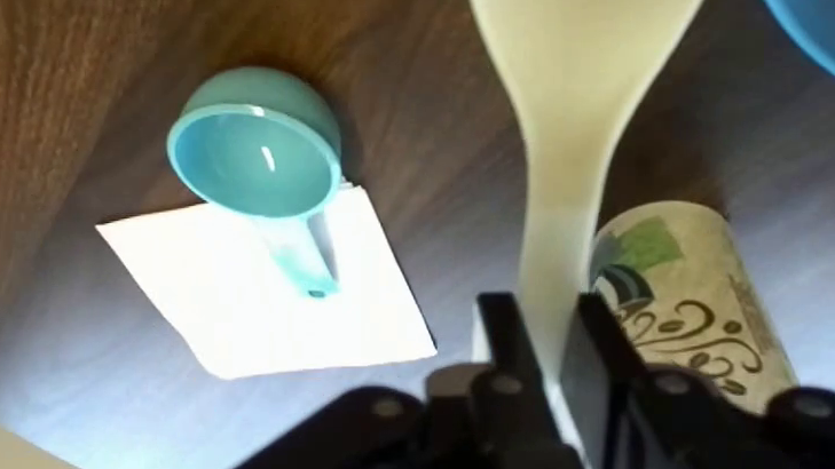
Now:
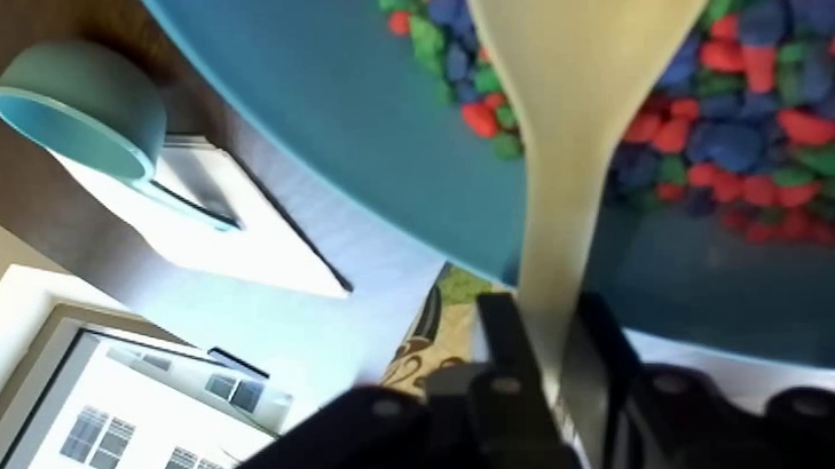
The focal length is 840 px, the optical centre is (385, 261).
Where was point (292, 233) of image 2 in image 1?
[399, 282]
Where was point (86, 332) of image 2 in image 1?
out of view
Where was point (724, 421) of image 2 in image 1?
on the gripper
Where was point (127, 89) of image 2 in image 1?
[323, 105]
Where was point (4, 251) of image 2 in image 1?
out of view
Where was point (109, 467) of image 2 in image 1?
out of view
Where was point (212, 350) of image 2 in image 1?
out of view
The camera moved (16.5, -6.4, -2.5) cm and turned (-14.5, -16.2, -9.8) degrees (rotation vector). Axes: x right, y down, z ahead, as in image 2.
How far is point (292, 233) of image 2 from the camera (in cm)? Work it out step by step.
In image 1: (399, 282)
Lens distortion: small
With the camera's turn undone = (399, 282) rotated by (14.5, 16.2, 9.8) degrees = (663, 85)
Disparity in x = 663 - 292 = 371 px
Pixels from centre = 663 - 385 = 278 px
Depth = (focal length × move right - pixels from centre × move ahead) / disparity = (840 × 16.5 - 278 × (-2.5)) / 371 = (13860 - (-695)) / 371 = 14555 / 371 = 39.2 cm
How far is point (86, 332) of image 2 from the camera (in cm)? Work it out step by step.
In image 1: out of view, so can't triangulate
Depth ≈ 169.8 cm
